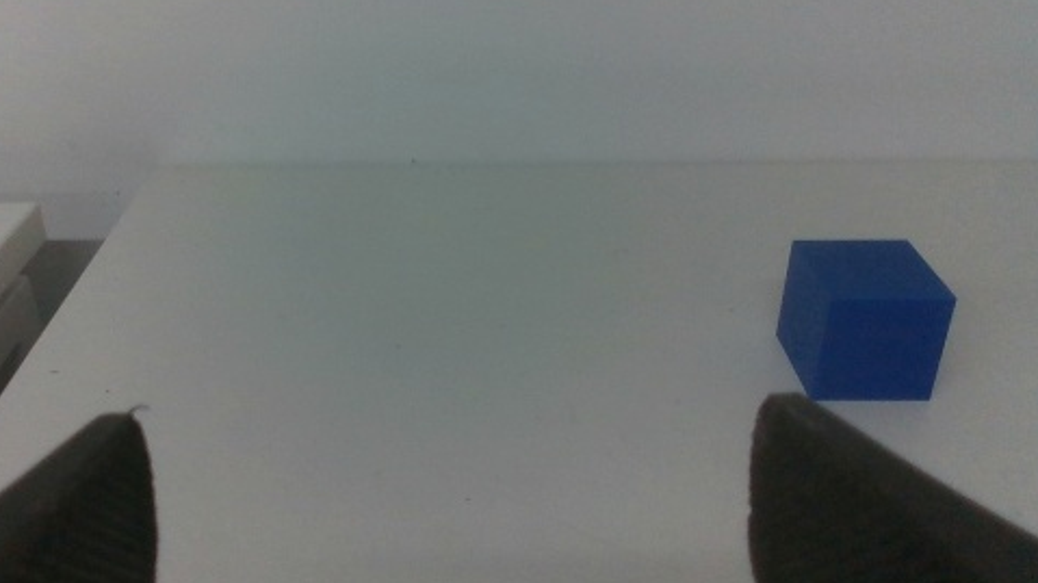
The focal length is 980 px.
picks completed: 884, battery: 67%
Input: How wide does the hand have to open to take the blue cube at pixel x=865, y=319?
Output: 6.9 cm.
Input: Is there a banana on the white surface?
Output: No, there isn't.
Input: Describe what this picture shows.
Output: A blue cube sits on the right side of a plain white tabletop, with two dark gripper fingers reaching in from the bottom corners.
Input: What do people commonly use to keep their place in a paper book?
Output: People commonly use a bookmark to keep their place.
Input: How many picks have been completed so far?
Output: 884 picks have been completed.
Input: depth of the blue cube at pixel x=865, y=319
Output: 39.3 cm.
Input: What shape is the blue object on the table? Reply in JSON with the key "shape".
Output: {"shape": "cube"}
